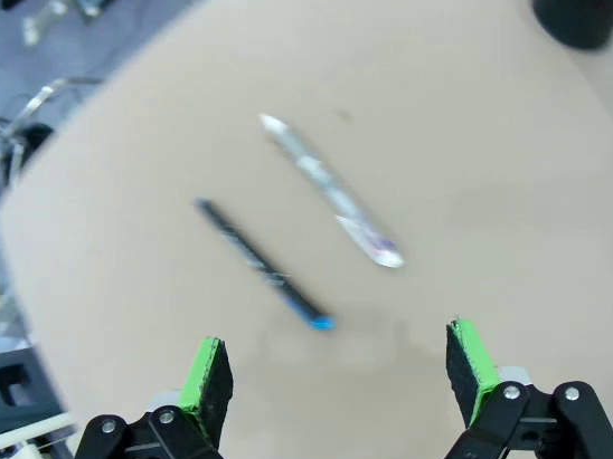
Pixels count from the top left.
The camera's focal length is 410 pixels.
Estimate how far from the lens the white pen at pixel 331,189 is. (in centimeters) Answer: 27.9 centimeters
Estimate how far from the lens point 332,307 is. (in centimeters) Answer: 27.7 centimeters
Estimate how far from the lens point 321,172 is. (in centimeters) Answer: 28.2 centimeters
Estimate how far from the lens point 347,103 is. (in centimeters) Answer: 29.3 centimeters
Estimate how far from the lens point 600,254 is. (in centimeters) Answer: 23.4 centimeters
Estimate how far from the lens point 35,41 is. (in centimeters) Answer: 174.3 centimeters
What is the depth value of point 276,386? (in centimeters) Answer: 27.9 centimeters
